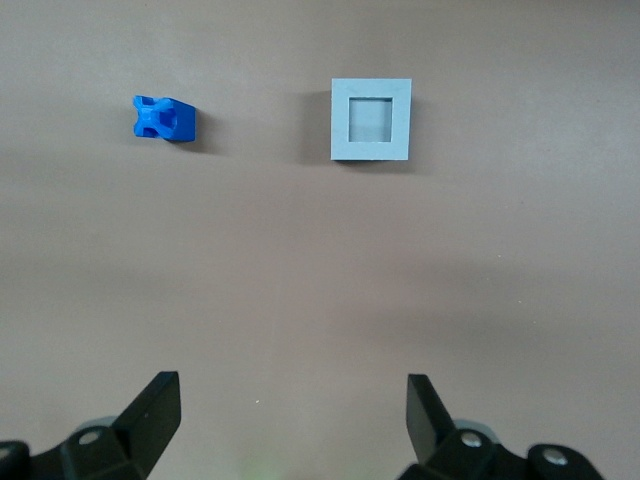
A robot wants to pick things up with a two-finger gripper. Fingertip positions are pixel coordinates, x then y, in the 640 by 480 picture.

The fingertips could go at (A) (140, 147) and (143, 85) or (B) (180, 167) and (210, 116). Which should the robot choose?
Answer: A

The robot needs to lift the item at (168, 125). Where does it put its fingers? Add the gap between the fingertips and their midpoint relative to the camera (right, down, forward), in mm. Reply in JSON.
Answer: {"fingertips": [[123, 115], [197, 122]], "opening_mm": 89, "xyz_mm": [-198, -147, 462]}

